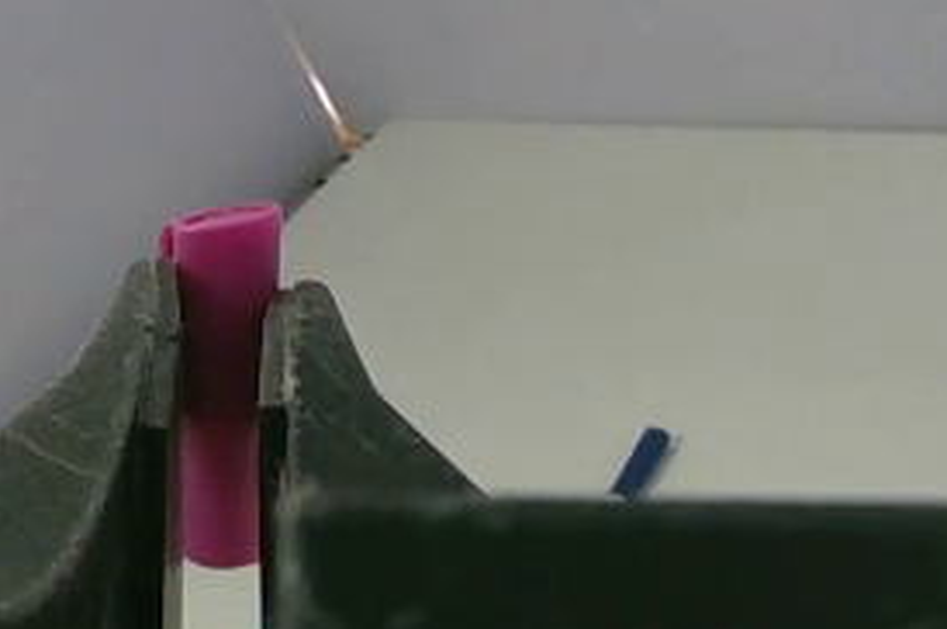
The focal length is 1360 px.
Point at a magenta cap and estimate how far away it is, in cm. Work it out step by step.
Position in the image: (222, 264)
Edges: (221, 209), (221, 568)
Size in pixels = 568 − 209 = 359 px
Physical size ≈ 3.7 cm
Distance from the camera = focal length × physical size / size in pixels = 1360 × 3.7 / 359 = 14.0 cm
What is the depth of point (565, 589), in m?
0.037
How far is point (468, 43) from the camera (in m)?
0.919
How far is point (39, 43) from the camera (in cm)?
88.7
